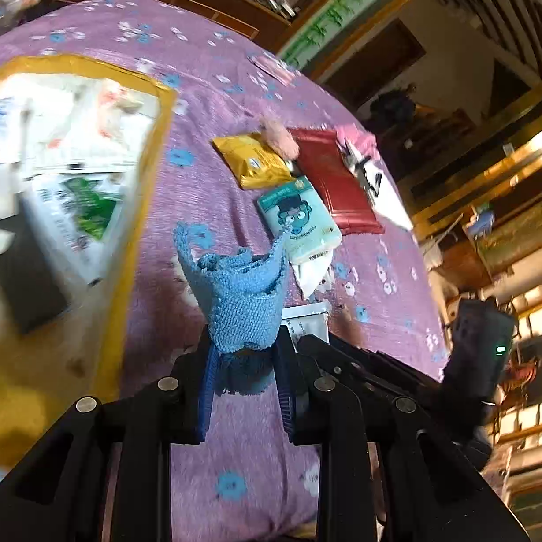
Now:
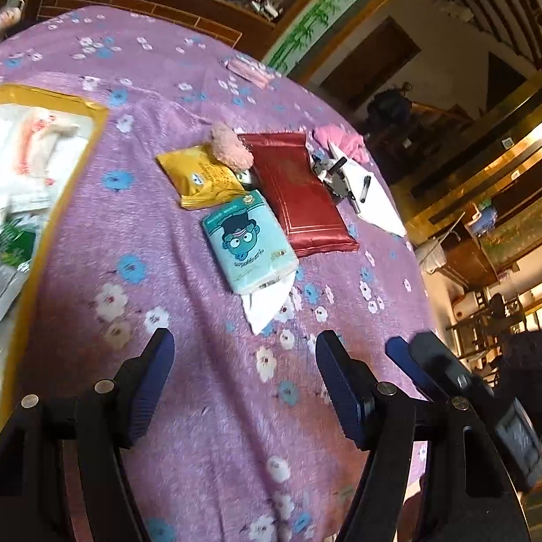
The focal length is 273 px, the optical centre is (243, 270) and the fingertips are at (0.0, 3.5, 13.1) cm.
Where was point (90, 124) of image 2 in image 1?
[155, 103]
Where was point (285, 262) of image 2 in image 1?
[333, 237]
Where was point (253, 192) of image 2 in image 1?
[302, 178]
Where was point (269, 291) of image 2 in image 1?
[314, 263]
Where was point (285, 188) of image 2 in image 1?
[326, 177]
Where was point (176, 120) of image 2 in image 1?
[223, 109]
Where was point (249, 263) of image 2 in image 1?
[303, 237]
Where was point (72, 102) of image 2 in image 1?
[138, 79]
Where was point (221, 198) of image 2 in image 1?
[272, 181]
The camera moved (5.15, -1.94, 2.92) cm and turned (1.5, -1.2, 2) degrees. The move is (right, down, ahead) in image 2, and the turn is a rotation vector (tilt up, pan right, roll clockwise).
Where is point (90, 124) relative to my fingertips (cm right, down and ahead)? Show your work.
Same point in image 1: (155, 103)
Lens distortion: too large to triangulate
Depth ≈ 18.8 cm
Right of the camera ≈ -13.6 cm
Down from the camera ≈ -12.9 cm
From the fingertips = (right, down, depth) - fingertips = (-13.6, -12.9, 18.8) - (0.0, 3.5, 13.1) = (-13.6, -16.4, 5.7) cm
Would the fingertips close on that exact spot? no
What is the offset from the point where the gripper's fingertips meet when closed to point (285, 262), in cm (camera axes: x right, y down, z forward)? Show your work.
Same point in image 1: (333, 237)
Lens distortion: too large to triangulate
Depth ≈ 20.4 cm
Right of the camera = (x - centre x) · depth / focal length = (285 - 243) · 20.4 / 273 = 3.1 cm
Down from the camera = (y - centre y) · depth / focal length = (262 - 270) · 20.4 / 273 = -0.6 cm
From the fingertips = (right, down, depth) - fingertips = (3.1, -0.6, 20.4) - (0.0, 3.5, 13.1) = (3.1, -4.1, 7.3) cm
Would the fingertips close on that exact spot? no
